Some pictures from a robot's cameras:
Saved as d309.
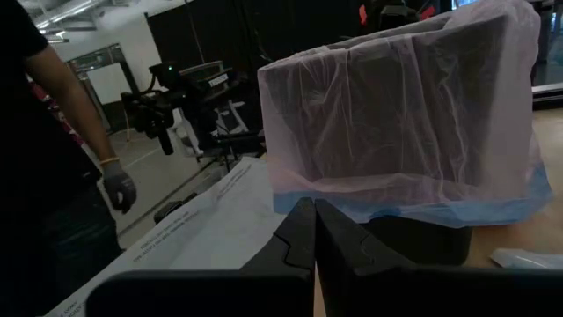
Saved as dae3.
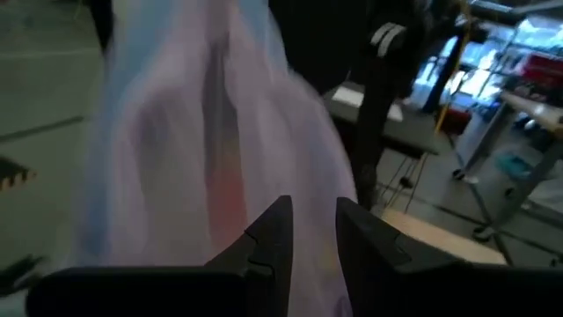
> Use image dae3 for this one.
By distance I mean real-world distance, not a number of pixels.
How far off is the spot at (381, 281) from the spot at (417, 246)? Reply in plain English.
The 3D distance between the spot at (417, 246) and the spot at (381, 281) comes to 0.5 in.
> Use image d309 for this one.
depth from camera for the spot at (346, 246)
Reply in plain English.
The spot at (346, 246) is at a depth of 2.6 in.
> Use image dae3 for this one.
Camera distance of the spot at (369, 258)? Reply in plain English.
Looking through the camera, the spot at (369, 258) is about 2.7 in away.
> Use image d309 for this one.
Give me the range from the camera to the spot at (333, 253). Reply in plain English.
The camera is separated from the spot at (333, 253) by 2.8 in.
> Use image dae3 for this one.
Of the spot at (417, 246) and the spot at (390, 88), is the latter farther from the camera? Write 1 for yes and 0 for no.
1
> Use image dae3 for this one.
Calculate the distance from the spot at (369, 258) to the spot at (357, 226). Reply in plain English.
distance from the spot at (369, 258) to the spot at (357, 226) is roughly 0.4 in
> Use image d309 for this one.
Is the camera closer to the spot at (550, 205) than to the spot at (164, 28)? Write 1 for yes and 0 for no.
1
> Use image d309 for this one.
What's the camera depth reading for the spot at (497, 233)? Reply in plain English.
From the lens, the spot at (497, 233) is about 13.7 in away.
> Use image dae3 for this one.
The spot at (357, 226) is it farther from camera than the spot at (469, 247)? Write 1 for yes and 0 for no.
0
